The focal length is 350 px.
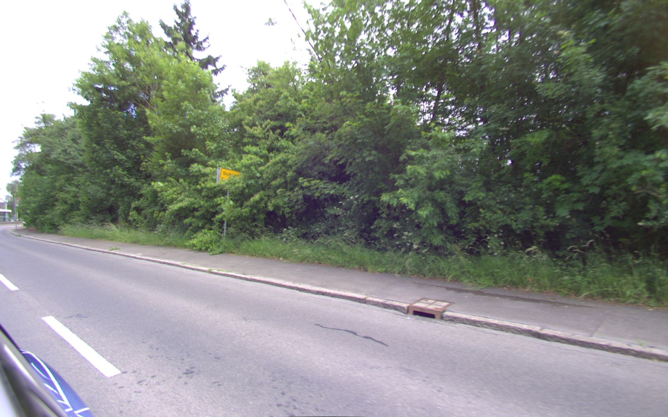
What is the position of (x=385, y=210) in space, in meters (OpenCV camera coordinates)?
(1.45, 0.08, 8.91)

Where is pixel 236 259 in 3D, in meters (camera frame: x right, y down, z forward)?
(-2.79, 1.52, 10.48)

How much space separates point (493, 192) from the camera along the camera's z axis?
22.5ft

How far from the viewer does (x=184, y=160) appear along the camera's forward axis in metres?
15.9

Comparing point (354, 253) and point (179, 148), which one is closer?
point (354, 253)

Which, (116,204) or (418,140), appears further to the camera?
(116,204)

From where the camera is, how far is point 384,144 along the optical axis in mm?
9068

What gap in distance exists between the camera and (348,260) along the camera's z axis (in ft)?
28.0

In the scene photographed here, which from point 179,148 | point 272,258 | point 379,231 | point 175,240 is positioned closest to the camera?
point 379,231

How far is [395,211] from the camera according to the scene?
8.84 meters

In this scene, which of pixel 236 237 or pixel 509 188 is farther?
pixel 236 237

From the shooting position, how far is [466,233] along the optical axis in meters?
8.00

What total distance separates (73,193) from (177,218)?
53.1 ft

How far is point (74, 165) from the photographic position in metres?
26.6

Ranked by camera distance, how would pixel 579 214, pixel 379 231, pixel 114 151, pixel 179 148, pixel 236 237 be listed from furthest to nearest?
1. pixel 114 151
2. pixel 179 148
3. pixel 236 237
4. pixel 379 231
5. pixel 579 214

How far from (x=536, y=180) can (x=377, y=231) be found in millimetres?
3854

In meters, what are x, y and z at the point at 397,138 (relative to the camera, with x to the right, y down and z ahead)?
(1.63, -1.59, 8.30)

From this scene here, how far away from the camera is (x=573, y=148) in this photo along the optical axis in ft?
19.3

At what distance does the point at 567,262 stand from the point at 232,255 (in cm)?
905

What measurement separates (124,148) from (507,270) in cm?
2091

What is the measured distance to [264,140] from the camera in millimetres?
12810

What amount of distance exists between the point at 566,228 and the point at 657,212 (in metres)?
1.67

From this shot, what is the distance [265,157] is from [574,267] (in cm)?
939
